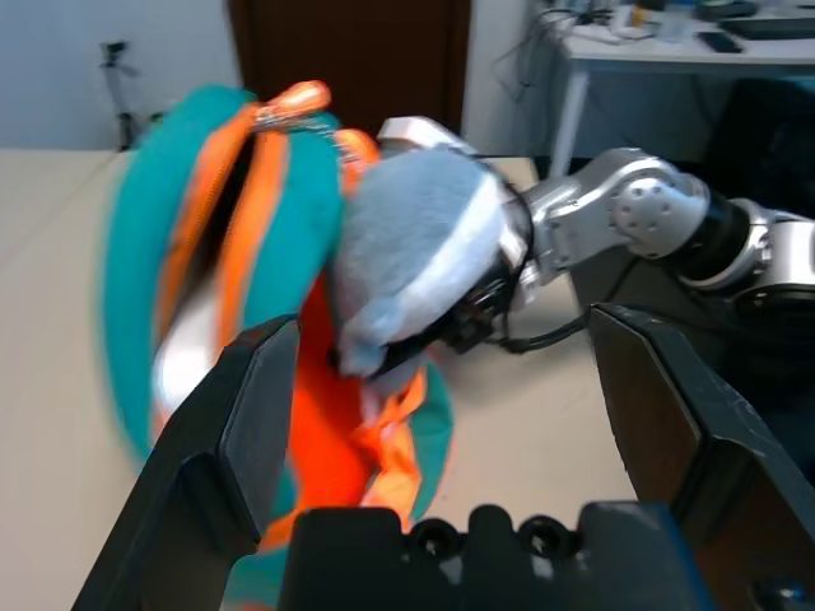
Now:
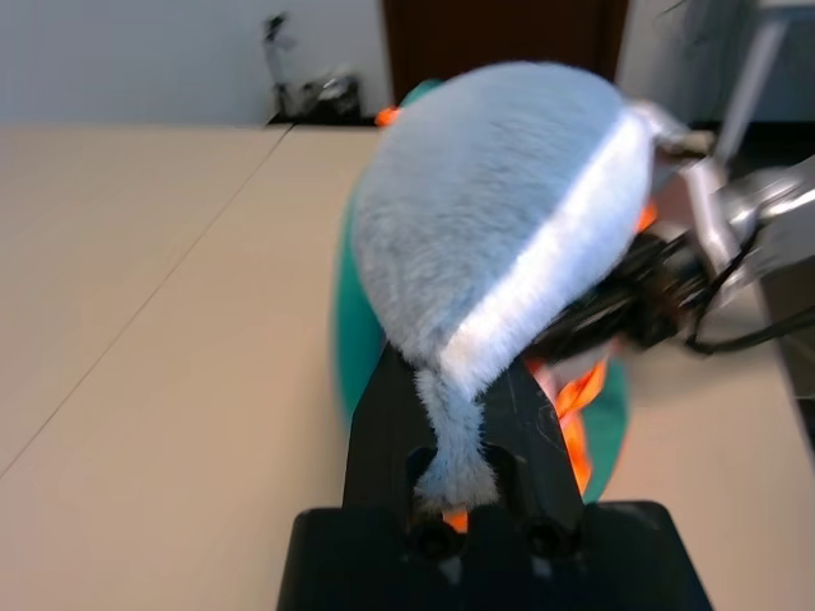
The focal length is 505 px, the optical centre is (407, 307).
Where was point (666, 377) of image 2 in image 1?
[491, 378]
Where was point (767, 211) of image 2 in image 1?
[553, 215]
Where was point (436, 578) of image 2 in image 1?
on the gripper
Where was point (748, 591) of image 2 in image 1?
hidden
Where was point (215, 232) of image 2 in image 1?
[17, 262]
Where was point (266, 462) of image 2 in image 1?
[64, 515]
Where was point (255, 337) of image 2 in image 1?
[60, 375]
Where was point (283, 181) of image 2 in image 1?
[105, 206]
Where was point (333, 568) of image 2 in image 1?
on the gripper
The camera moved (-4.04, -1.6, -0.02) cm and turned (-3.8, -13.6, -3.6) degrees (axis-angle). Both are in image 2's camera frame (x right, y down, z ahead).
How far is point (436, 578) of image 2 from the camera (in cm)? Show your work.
In image 1: it moves with the camera, so can't triangulate
Depth by eye: about 6.0 cm
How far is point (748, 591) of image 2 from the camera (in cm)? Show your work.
In image 1: hidden, so can't triangulate
Depth by eye: about 28.6 cm
